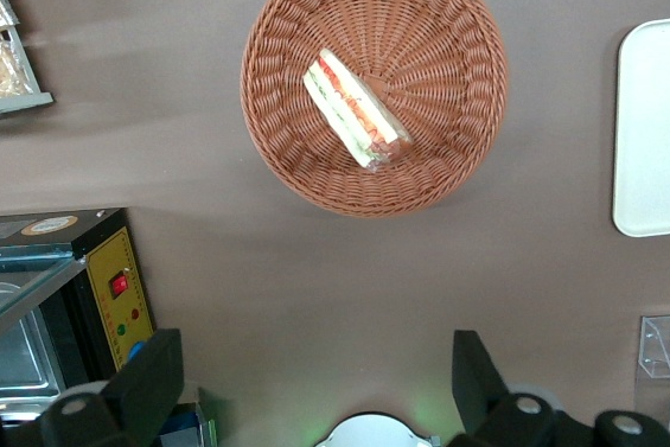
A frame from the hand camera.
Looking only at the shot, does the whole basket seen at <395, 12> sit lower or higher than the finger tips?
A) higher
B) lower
A
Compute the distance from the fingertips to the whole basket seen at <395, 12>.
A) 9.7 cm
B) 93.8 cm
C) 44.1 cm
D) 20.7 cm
C
